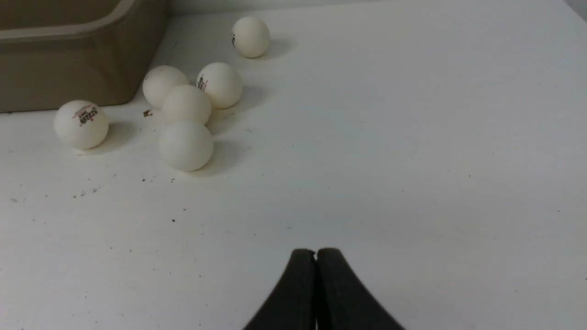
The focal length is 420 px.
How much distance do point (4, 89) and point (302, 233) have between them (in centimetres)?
30.6

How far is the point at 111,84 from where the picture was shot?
1.243 feet

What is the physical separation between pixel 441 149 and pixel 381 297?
13.9 centimetres

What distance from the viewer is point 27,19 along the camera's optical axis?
51.4 centimetres

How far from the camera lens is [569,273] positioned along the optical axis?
0.245m

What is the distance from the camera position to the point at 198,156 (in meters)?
0.315

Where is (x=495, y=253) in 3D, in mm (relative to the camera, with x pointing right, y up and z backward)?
(119, -50, -259)

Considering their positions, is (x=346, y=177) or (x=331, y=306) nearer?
(x=331, y=306)

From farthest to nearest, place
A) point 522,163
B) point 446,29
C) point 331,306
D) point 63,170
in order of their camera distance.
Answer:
point 446,29, point 63,170, point 522,163, point 331,306

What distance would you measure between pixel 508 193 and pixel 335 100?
167mm

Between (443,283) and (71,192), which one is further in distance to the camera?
(71,192)

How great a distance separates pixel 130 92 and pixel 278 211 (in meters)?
0.211

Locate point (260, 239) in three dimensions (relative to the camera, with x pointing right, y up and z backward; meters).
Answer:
(-0.028, -0.045, -0.279)

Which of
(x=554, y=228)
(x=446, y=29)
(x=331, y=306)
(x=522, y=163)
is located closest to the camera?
(x=331, y=306)

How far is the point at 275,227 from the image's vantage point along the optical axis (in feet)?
0.934

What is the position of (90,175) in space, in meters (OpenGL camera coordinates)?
(-0.169, -0.003, -0.334)

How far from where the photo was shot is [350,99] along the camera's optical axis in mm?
381

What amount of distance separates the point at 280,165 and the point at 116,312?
0.151m

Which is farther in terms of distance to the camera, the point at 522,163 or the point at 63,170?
the point at 63,170

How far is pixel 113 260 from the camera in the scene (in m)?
0.276

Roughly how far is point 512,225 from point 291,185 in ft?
0.498

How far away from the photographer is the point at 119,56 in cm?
36.9

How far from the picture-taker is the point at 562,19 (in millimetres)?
455
